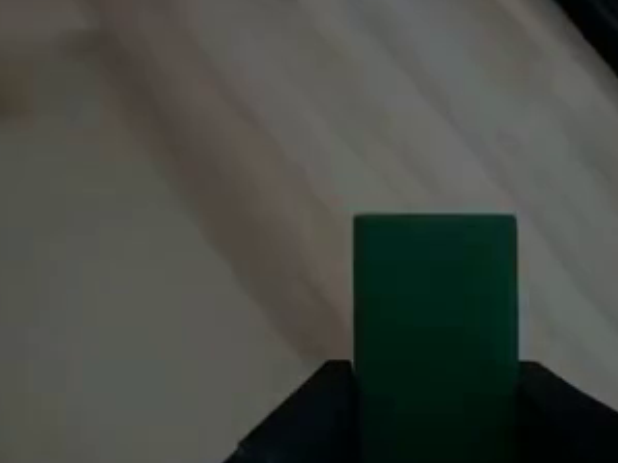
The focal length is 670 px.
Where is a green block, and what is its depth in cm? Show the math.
Pixel: (435, 259)
Opposite edges: (360, 427), (513, 427)
Apparent size = 513 - 360 = 153 px
Physical size ~ 2.1 cm
Distance = focal length * physical size / apparent size = 670 * 2.1 / 153 = 9.2 cm
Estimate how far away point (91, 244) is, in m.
0.260
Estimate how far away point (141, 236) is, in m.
0.268
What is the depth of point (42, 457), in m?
0.229
